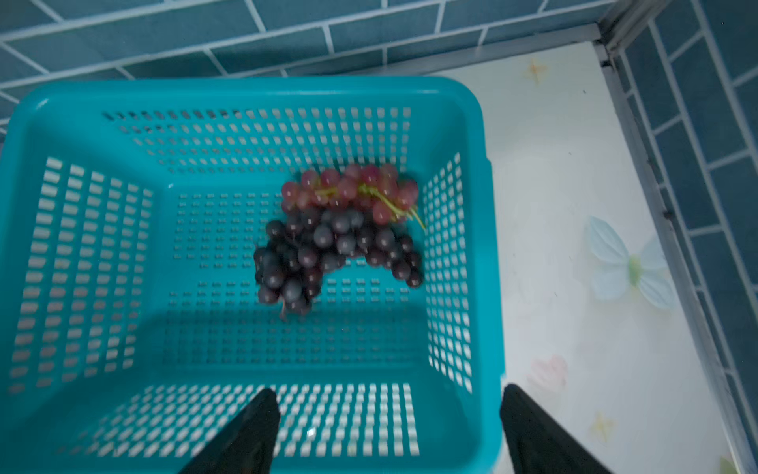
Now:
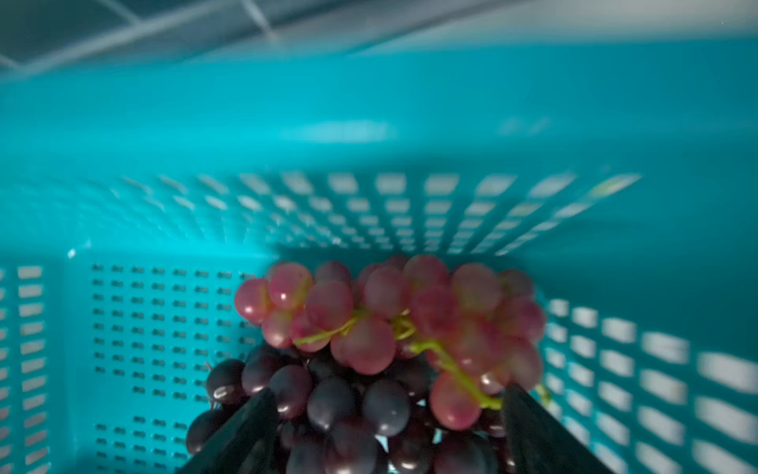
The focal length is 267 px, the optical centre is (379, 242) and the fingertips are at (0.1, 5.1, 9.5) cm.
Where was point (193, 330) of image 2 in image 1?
[243, 227]
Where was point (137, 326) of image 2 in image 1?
[205, 229]
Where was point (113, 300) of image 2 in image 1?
[191, 215]
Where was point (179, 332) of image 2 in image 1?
[234, 230]
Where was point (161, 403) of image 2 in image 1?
[218, 273]
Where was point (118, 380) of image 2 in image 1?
[189, 262]
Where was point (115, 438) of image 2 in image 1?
[183, 300]
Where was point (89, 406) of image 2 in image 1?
[167, 280]
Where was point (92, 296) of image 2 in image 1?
[177, 214]
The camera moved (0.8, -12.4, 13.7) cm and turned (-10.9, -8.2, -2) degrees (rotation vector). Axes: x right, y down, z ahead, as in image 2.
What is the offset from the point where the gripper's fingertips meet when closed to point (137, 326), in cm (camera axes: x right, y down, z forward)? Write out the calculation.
Match in image 1: (205, 229)
Lens distortion: small
With the camera's turn undone = (205, 229) rotated by (10.9, 8.2, 2) degrees = (253, 175)
Shift in y = 175 - 326 = -151 px
Pixels from centre = 175 - 242 = -67 px
Depth = (focal length * move down - pixels from centre * move ahead) / shift = (267 * (-12.4) - (-67) * 13.7) / (-151) = (-3310.8 - (-917.9)) / (-151) = -2392.9 / (-151) = 15.8 cm
Right of the camera ~ -14.4 cm
Down from the camera ~ 4.6 cm
Offset = (right, down, depth) - fingertips = (-14.4, 4.6, 15.8) - (0.1, 5.1, 9.5) = (-14.5, -0.5, 6.3) cm
Between the fingers? no
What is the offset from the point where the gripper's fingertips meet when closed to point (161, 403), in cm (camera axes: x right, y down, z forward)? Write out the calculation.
Match in image 1: (218, 273)
Lens distortion: small
With the camera's turn undone = (218, 273) rotated by (10.9, 8.2, 2) degrees = (267, 217)
Shift in y = 217 - 403 = -186 px
Pixels from centre = 217 - 242 = -25 px
Depth = (focal length * move down - pixels from centre * move ahead) / shift = (267 * (-12.4) - (-25) * 13.7) / (-186) = (-3310.8 - (-342.5)) / (-186) = -2968.3 / (-186) = 16.0 cm
Right of the camera ~ -13.2 cm
Down from the camera ~ 9.0 cm
Offset = (right, down, depth) - fingertips = (-13.2, 9.0, 16.0) - (0.1, 5.1, 9.5) = (-13.3, 3.9, 6.5) cm
Between the fingers? no
